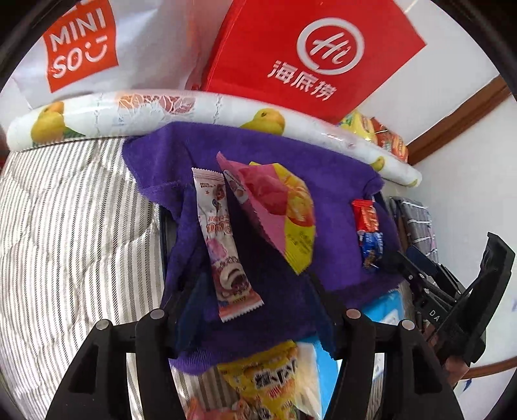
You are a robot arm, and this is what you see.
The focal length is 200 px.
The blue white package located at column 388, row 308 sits 167 millimetres from the camera.
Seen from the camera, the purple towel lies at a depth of 146 millimetres.
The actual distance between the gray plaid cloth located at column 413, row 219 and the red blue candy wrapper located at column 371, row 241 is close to 189 millimetres.
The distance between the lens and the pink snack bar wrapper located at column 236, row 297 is 151 millimetres.
